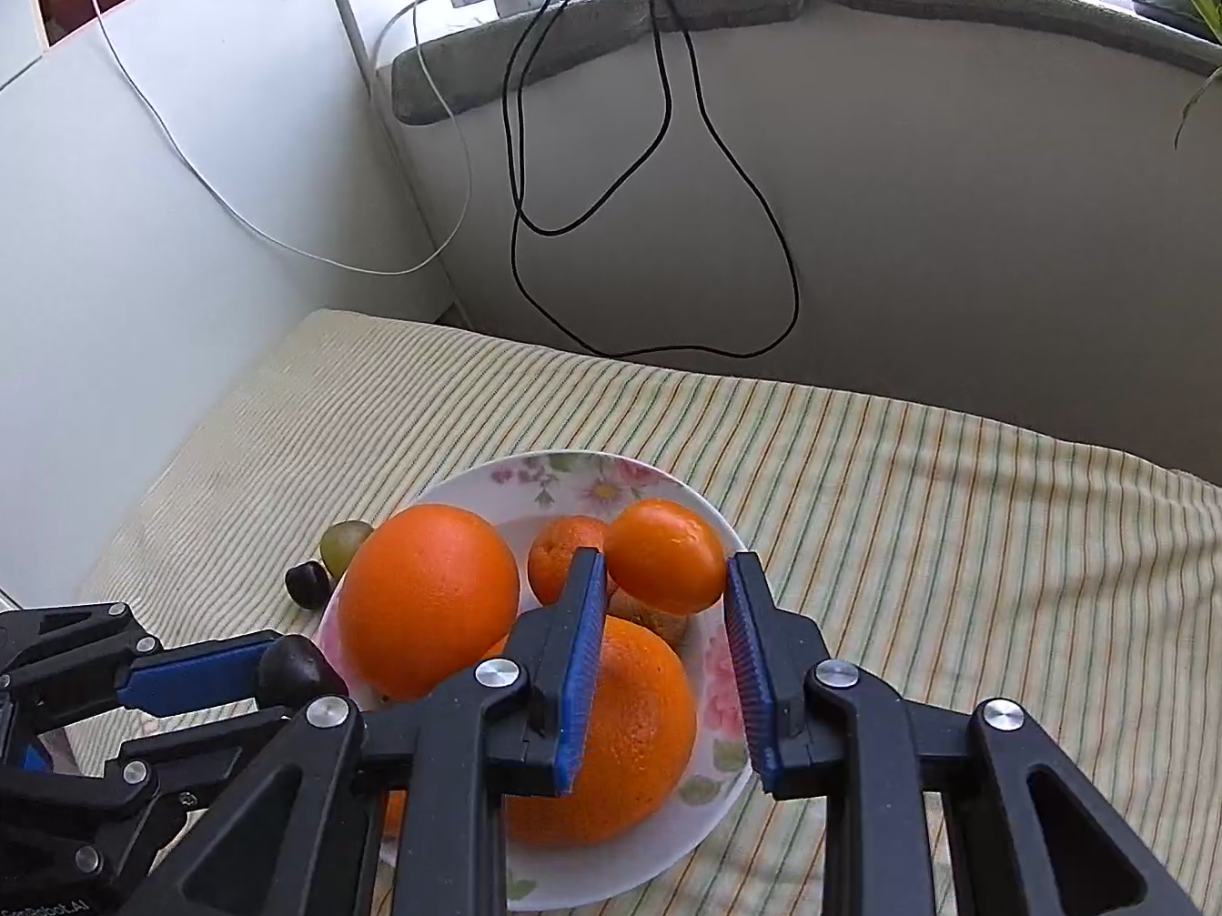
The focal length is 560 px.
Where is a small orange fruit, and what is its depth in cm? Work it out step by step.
Position in the image: (662, 555)
Endpoints: (644, 602), (690, 510)
Span in pixels = sqrt((690 - 644)^2 + (602 - 510)^2) = 103 px
Physical span ≈ 2.2 cm
Depth = focal length * physical span / span in pixels = 560 * 2.2 / 103 = 12.0 cm
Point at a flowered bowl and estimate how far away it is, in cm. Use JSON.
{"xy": [516, 493], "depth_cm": 23.0}
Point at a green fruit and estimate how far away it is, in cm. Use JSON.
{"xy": [344, 538], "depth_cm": 23.0}
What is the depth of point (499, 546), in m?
0.186
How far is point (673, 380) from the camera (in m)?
0.294
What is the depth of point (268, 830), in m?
0.044
